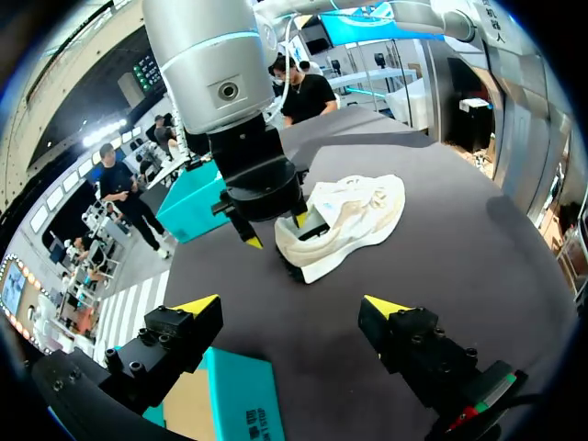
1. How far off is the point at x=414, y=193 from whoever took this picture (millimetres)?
380 mm
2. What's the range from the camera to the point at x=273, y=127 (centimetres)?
17.5 cm
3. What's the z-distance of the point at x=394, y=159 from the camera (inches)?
19.1 in
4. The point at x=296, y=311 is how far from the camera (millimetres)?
312 mm
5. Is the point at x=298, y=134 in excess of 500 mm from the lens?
Yes
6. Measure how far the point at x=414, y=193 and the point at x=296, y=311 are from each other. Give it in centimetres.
36.1 cm
